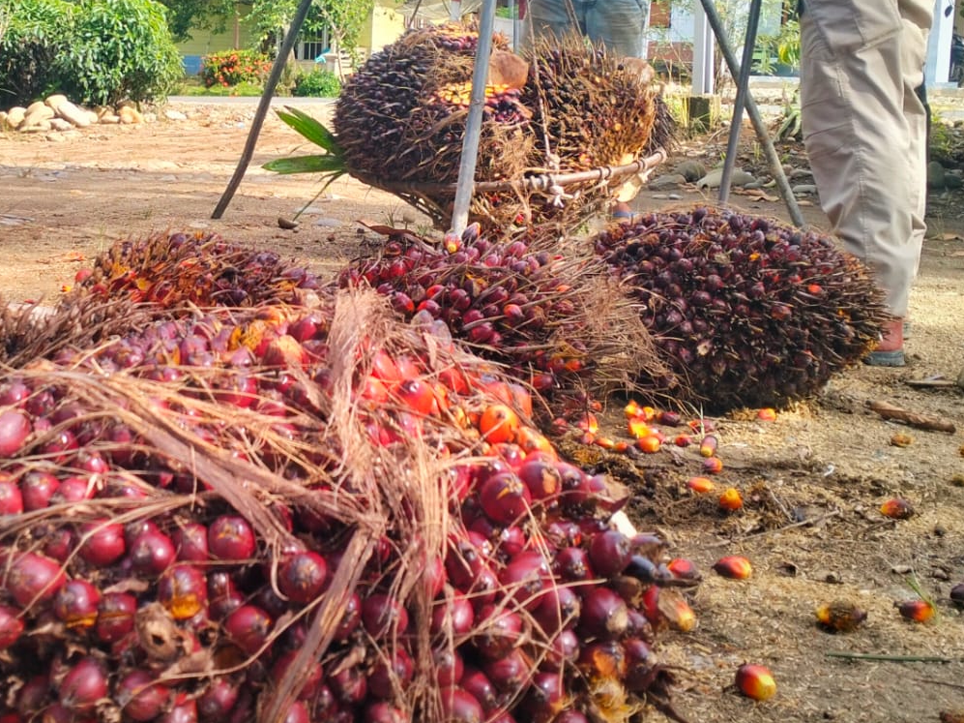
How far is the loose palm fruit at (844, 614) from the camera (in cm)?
197.9
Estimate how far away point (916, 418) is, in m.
3.10
